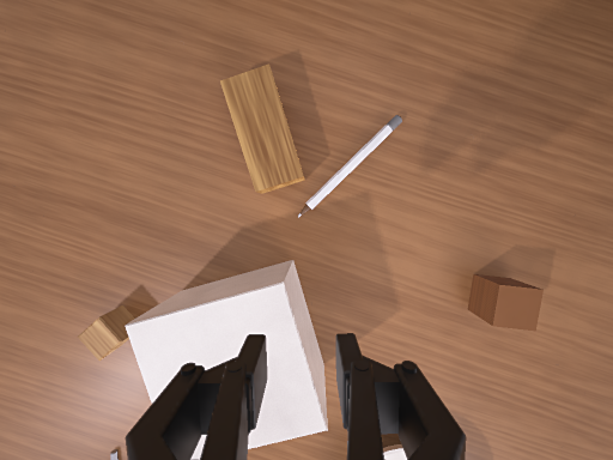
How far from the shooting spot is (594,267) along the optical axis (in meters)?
0.214

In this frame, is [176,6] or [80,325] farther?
[80,325]

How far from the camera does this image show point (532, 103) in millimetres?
205

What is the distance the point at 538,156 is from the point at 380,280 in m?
0.162

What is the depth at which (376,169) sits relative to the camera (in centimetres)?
21.3

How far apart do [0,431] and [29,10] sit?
381 millimetres

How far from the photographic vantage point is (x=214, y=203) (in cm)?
22.0

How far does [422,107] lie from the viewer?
20.8 centimetres

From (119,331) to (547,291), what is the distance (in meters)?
0.358

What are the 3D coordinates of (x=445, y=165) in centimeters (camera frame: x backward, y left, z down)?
(-21.1, -11.5, -5.3)

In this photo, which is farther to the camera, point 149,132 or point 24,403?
point 24,403

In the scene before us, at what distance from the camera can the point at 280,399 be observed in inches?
6.25

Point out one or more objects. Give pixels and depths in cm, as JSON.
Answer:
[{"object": "box", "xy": [223, 339], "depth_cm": 15.7}, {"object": "cube", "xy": [505, 302], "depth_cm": 18.7}, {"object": "pencil", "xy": [352, 164], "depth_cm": 20.7}, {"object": "block", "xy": [262, 129], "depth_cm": 19.1}]

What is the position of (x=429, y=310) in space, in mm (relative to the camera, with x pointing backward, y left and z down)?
(-221, -106, 70)

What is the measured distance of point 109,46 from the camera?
0.213 metres

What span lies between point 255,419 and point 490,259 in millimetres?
219

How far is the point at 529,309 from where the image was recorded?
18.7 centimetres
